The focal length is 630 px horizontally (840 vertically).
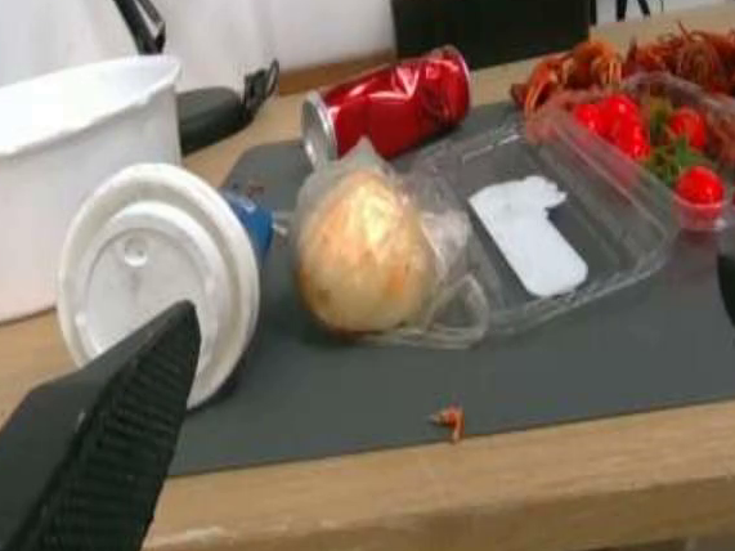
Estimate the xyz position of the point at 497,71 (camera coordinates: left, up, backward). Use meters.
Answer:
(-0.147, 0.173, -0.700)

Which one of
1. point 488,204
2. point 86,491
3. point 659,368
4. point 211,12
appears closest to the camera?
point 86,491

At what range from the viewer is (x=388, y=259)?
1.017ft

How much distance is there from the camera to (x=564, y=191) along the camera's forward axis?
1.300 feet

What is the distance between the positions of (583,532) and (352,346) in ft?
0.450

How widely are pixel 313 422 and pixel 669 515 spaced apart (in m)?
0.147

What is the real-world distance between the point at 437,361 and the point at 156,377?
0.686ft

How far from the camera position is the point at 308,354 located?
12.87 inches

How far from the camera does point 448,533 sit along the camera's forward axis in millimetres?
231

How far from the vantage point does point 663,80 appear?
0.461 meters

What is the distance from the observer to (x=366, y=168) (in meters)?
0.335

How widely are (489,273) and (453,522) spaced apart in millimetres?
145

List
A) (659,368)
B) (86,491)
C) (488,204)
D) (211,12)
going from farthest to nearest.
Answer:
(211,12), (488,204), (659,368), (86,491)

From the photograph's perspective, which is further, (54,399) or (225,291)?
(225,291)

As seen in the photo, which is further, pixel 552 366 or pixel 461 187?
pixel 461 187

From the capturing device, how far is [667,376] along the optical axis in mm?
258

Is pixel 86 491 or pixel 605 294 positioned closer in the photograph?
pixel 86 491

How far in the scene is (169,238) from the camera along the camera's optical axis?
0.281m

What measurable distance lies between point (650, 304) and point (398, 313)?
0.123m

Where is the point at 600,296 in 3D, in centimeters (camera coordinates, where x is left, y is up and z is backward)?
(-11.4, -0.8, -30.3)

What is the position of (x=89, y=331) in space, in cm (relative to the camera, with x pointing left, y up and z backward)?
(12.4, -1.8, -28.6)

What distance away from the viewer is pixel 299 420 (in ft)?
0.944

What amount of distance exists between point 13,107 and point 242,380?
372mm
